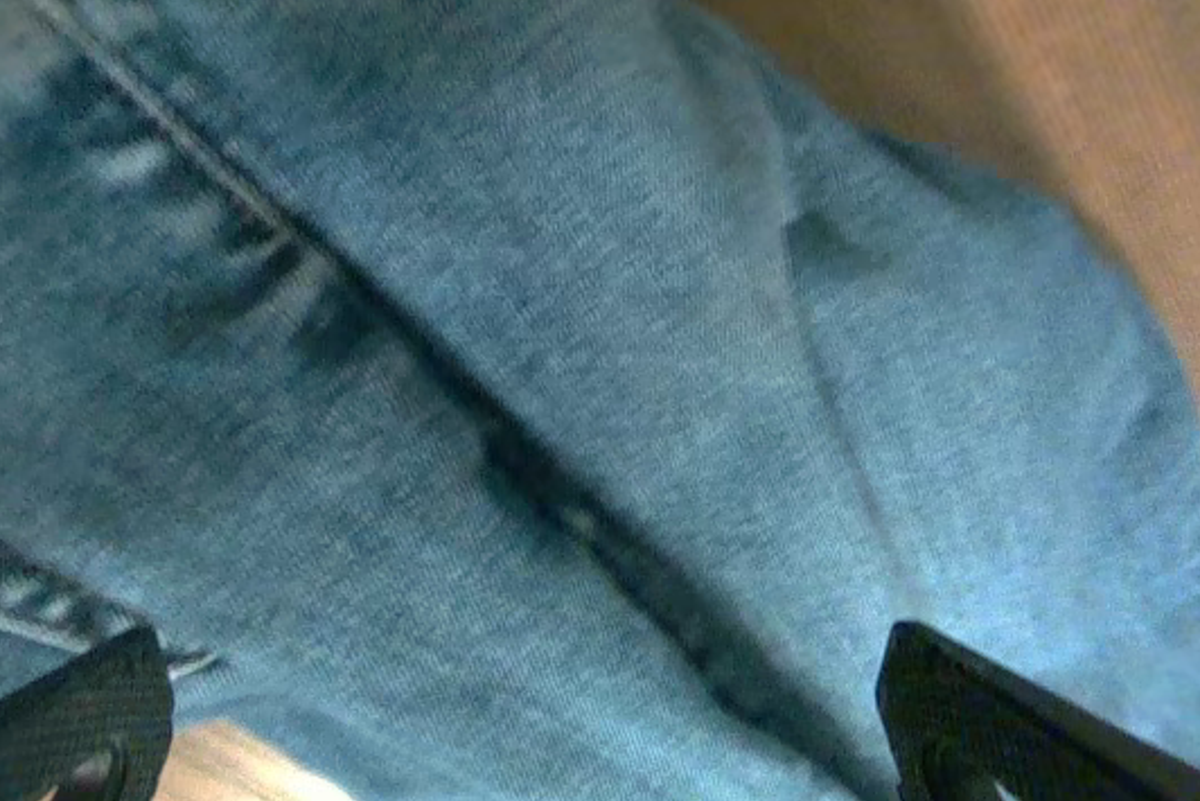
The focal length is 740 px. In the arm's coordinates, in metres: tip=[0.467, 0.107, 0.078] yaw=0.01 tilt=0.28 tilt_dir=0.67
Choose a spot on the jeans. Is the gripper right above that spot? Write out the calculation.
Jeans: at (404, 337)
Going straight down, the gripper lands at: (453, 462)
Offset right in the picture ≈ -0.009 m
Offset up in the picture ≈ 0.027 m
Picture right, in the arm's axes = (cos(yaw), sin(yaw)) = (cos(0.01), sin(0.01)) = (1.000, 0.010)
Picture up, in the arm's axes = (-sin(yaw), cos(yaw)) = (-0.010, 1.000)
Move = offset right × picture right + offset up × picture up = -0.009 × (1.000, 0.010) + 0.027 × (-0.010, 1.000) = (-0.009, 0.027) m
New position = tip + move = (0.467, 0.107) + (-0.009, 0.027) = (0.458, 0.134) m
Distance to move = √((-0.009)² + 0.027²) = 0.028 m
Lined up (within 0.02 m)? 0.028 ≥ 0.02, so no
